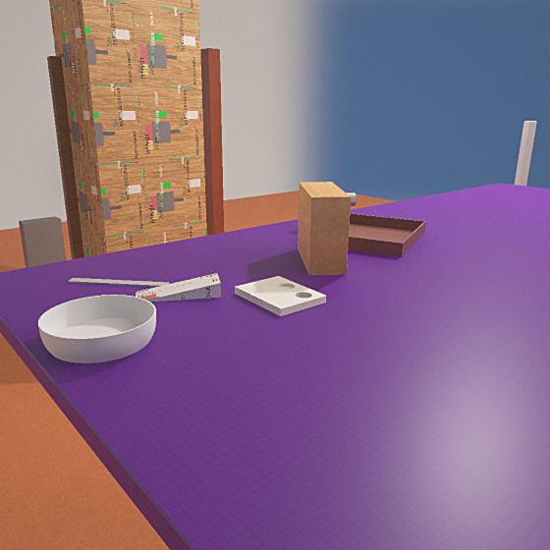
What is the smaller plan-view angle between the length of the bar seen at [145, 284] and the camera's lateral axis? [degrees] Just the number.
7
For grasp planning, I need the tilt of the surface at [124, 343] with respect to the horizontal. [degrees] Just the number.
83
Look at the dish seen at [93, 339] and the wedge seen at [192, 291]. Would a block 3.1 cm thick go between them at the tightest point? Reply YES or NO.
YES
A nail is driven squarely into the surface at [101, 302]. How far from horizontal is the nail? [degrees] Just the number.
4
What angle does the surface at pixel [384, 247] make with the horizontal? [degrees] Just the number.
90
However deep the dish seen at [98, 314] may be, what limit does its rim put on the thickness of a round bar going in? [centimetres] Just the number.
13.5
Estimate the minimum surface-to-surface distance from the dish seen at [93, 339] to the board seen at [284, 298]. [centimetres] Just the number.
16.0
